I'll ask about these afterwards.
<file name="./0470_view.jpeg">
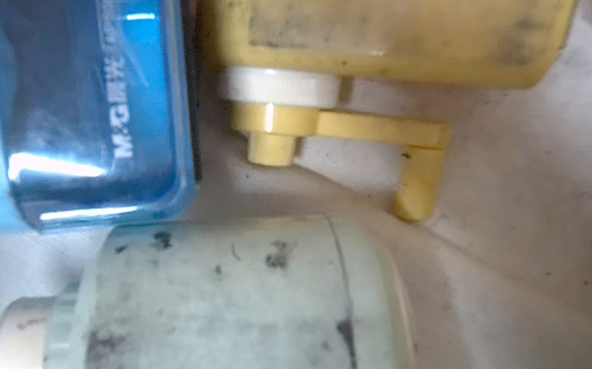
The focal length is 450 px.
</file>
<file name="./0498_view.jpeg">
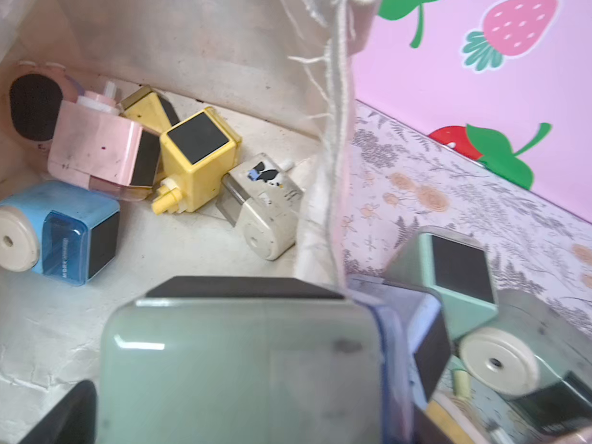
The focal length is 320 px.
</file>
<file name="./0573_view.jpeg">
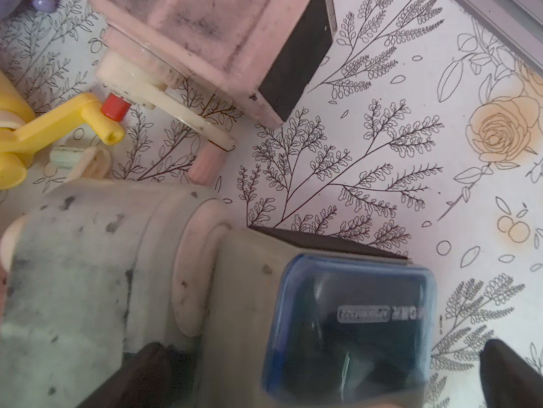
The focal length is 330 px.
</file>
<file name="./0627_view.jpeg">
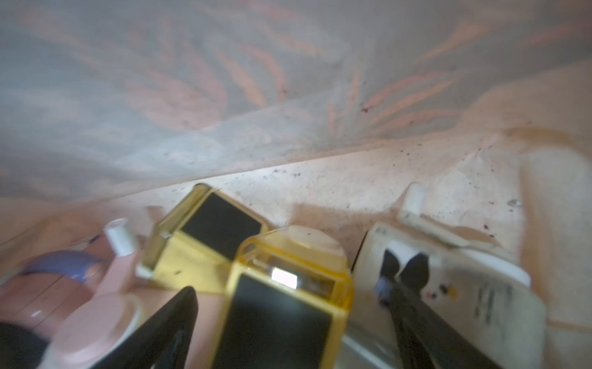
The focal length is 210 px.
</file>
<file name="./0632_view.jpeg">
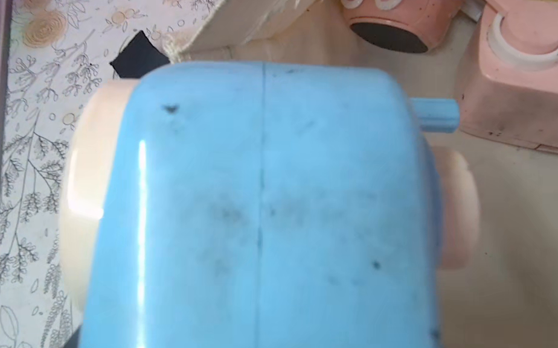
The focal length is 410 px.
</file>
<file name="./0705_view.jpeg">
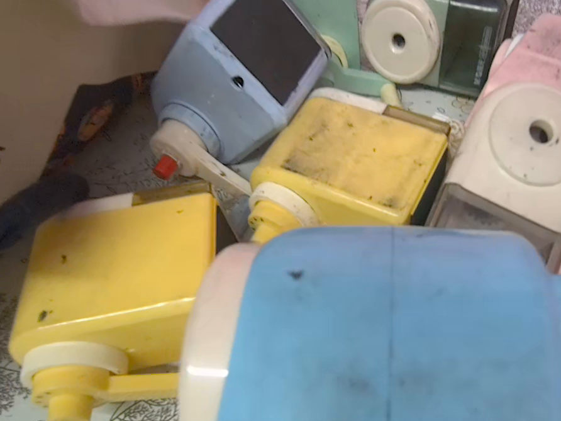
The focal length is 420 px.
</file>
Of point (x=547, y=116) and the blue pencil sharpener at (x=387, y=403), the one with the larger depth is point (x=547, y=116).
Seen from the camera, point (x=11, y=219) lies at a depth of 6in.
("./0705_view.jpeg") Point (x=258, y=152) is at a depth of 11in.
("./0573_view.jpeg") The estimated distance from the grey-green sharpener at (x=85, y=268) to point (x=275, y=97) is 3in.
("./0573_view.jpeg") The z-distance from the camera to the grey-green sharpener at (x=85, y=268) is 5in.
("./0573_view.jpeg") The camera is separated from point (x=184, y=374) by 5in.
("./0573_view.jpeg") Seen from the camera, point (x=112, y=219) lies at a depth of 5in.
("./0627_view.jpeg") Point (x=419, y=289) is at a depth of 4in.
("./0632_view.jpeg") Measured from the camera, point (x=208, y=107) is 3in away.
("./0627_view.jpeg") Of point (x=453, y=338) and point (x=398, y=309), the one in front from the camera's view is point (x=453, y=338).
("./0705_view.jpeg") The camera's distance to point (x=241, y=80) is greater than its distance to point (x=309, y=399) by 6in.
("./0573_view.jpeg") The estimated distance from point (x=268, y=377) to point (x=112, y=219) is 3in.
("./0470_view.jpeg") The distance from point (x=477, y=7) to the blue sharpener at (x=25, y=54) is 3in.
